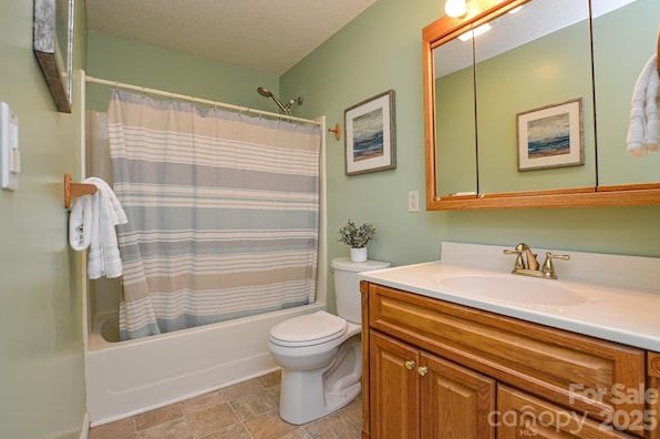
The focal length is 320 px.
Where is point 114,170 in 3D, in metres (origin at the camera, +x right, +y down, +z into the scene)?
(-1.21, -0.28, 1.80)

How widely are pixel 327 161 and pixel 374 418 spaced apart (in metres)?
1.75

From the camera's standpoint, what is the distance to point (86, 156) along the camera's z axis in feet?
6.22

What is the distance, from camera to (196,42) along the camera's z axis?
2.54 meters

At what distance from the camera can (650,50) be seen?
3.33 feet

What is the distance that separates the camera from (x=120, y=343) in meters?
1.78

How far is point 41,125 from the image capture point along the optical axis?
80 centimetres

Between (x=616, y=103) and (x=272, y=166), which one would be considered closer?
(x=616, y=103)

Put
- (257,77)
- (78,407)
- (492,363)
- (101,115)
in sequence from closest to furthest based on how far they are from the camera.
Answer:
1. (492,363)
2. (78,407)
3. (101,115)
4. (257,77)

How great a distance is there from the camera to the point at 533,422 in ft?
2.80

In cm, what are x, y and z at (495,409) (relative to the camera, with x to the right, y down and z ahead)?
(47, 54, 94)

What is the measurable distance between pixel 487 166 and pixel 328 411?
150 cm

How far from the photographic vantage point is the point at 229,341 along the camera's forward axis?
2.08 meters

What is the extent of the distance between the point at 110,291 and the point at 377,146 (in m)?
2.11

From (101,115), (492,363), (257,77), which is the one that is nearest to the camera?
(492,363)

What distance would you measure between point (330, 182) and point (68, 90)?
172 centimetres

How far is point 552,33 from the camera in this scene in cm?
124

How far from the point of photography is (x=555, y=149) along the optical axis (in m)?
1.24

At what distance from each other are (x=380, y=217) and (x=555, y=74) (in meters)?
1.12

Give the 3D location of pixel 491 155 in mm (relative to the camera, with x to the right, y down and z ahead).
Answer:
(728, -288, 1452)

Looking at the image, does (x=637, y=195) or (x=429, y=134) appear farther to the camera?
(x=429, y=134)

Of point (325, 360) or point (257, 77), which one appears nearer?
point (325, 360)

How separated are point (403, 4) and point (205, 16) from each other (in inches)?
52.9
